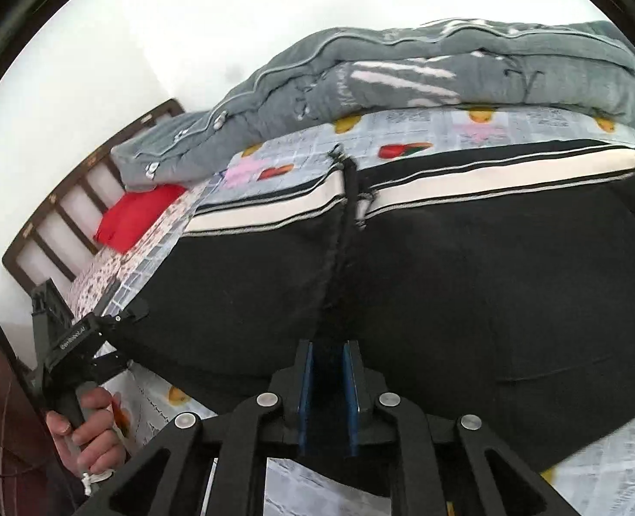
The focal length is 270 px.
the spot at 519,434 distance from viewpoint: 0.074 metres
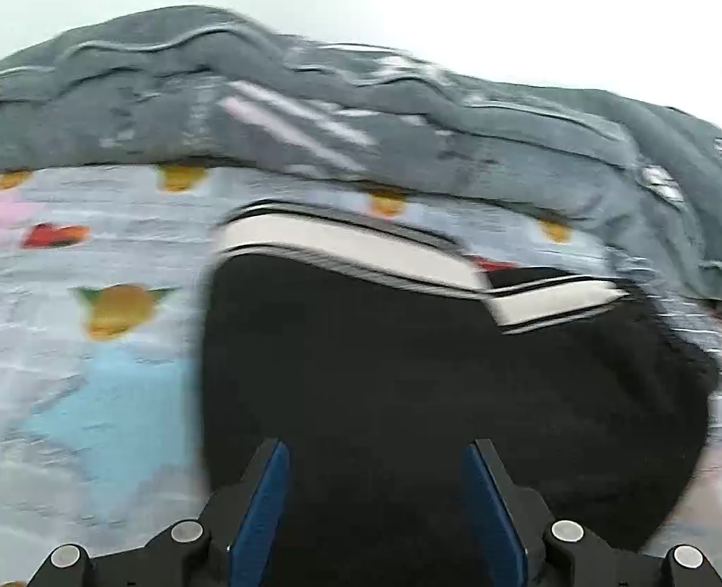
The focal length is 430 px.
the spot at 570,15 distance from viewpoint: 0.645 metres
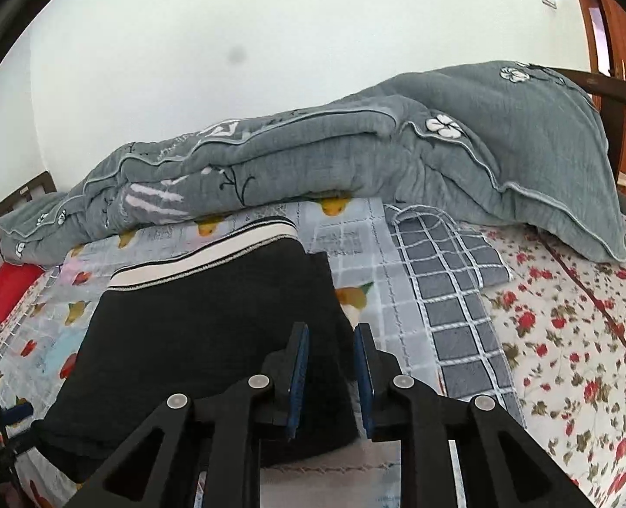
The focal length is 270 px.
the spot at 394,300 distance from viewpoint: 0.258 metres
